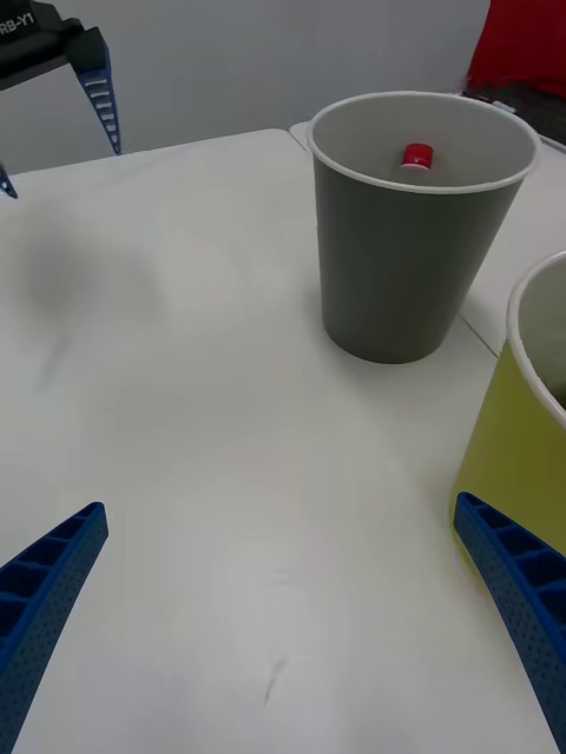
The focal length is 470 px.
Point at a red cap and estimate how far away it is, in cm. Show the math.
Pixel: (423, 156)
Endpoints: (403, 153), (431, 157)
Size in pixels = sqrt((431 - 403)**2 + (157 - 153)**2) = 28 px
Physical size ~ 3.0 cm
Distance = focal length * physical size / size in pixels = 470 * 3.0 / 28 = 50.4 cm
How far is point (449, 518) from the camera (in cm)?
41.7
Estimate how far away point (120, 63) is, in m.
1.358
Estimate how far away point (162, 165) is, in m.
0.871
